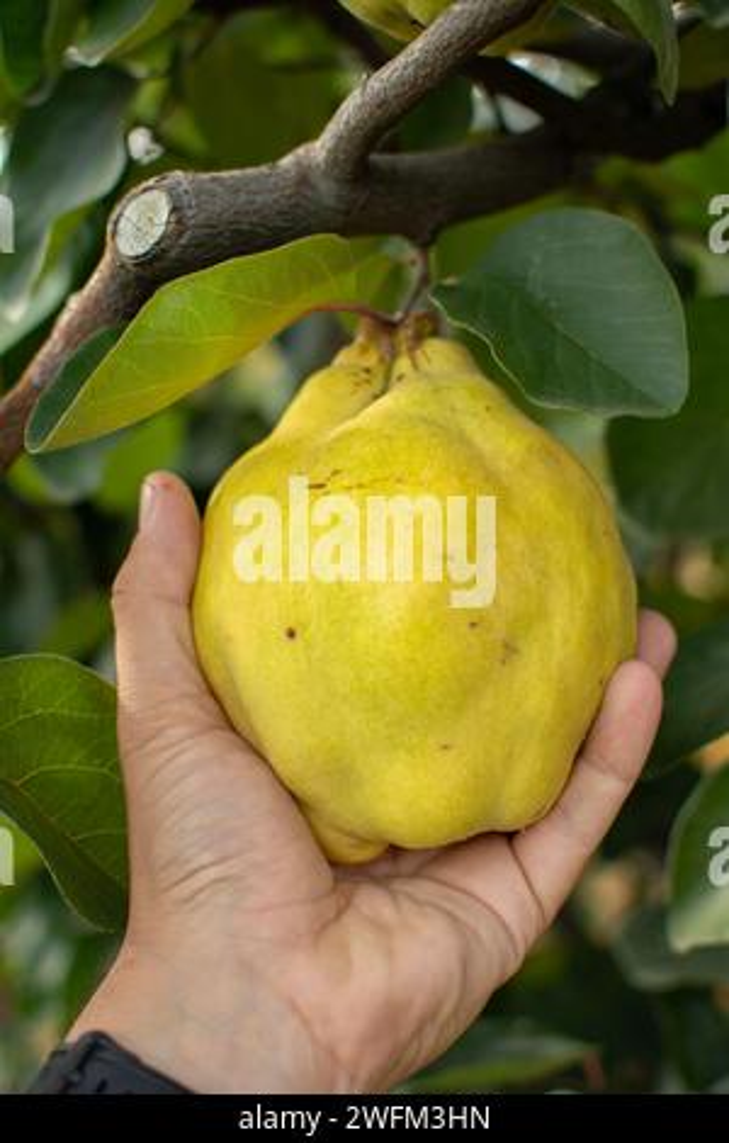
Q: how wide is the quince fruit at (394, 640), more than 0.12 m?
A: no
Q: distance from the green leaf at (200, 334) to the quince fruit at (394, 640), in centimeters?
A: Roughly 8.2 cm in a straight line.
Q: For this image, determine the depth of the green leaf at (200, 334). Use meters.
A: 0.621 m.
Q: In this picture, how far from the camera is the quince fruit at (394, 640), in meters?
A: Roughly 0.596 m.
